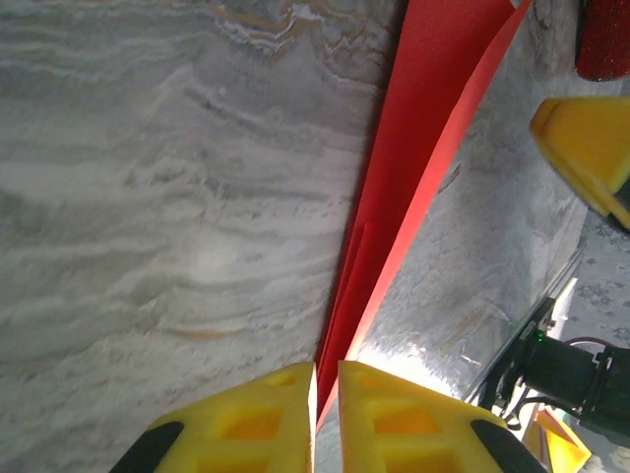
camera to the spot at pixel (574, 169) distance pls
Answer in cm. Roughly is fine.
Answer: 16 cm
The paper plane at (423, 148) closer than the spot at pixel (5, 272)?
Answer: nope
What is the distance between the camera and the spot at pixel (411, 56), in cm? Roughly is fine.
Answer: 13 cm
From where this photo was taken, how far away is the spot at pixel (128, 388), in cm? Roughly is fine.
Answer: 9 cm
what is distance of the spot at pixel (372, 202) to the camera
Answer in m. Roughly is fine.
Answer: 0.14 m
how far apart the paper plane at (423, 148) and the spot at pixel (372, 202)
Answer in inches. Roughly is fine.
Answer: 1 in
